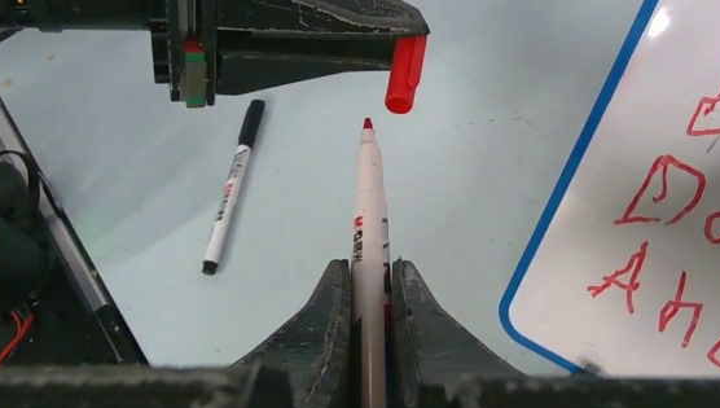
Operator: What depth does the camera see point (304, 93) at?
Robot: Approx. 44.1 cm.
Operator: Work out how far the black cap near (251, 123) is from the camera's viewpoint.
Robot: Approx. 42.4 cm.
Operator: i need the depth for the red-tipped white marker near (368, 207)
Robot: Approx. 14.4 cm.
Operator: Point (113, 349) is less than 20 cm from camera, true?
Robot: Nope.
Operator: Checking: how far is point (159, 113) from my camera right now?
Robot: Approx. 44.7 cm.
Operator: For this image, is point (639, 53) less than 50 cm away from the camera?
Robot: Yep.
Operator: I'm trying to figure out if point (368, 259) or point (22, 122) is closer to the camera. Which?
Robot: Point (368, 259).
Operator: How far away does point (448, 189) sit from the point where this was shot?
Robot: Approx. 38.7 cm.
